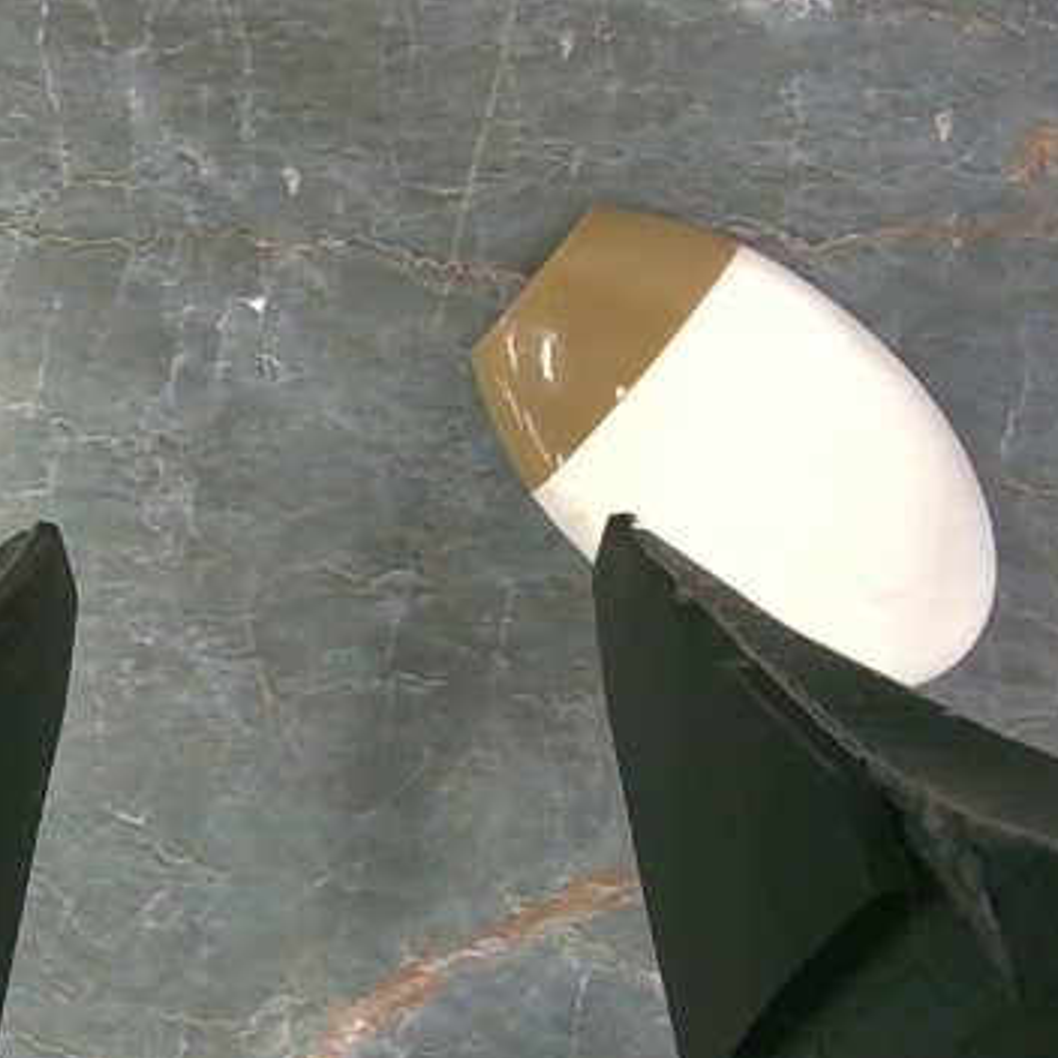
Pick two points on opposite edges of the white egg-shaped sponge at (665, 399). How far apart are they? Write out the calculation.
Actual span: about 9.3 cm
Edge pixels: (487, 330), (991, 527)
Span in pixels = sqrt((991 - 487)^2 + (527 - 330)^2) = 541 px
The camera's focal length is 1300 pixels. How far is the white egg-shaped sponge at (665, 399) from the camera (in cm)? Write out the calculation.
Distance from the camera = focal length * actual span / span in pixels = 1300 * 9.3 / 541 = 22.3 cm
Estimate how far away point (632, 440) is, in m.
0.22
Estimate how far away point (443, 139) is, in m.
0.24
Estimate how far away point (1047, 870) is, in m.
0.06
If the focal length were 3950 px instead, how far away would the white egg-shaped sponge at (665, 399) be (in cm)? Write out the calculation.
Distance from the camera = focal length * actual span / span in pixels = 3950 * 9.3 / 541 = 67.9 cm
